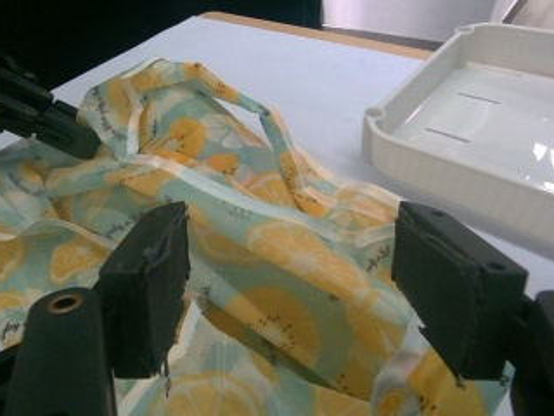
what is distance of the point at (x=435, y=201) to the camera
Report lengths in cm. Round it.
27

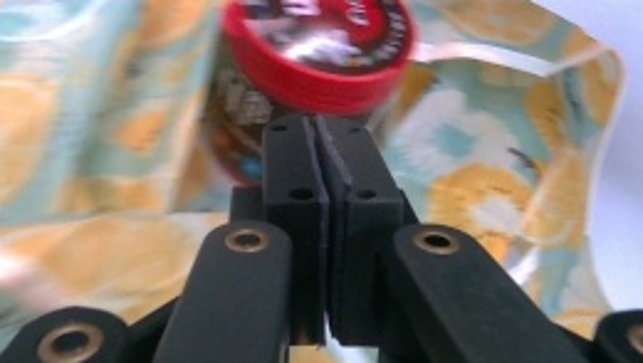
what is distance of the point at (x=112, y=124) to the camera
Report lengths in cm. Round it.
17

